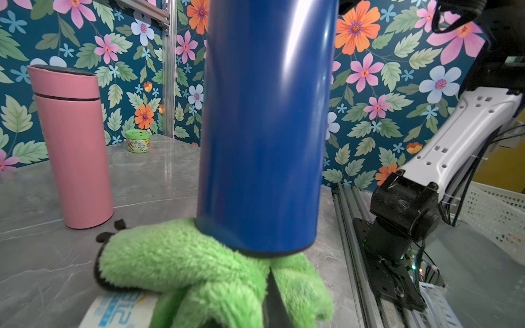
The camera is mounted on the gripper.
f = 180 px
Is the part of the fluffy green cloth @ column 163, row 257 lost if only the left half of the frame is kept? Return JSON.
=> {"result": "no"}
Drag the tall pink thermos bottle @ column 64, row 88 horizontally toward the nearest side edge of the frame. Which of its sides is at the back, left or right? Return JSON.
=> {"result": "right"}
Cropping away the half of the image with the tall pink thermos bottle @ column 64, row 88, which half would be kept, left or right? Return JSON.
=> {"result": "right"}
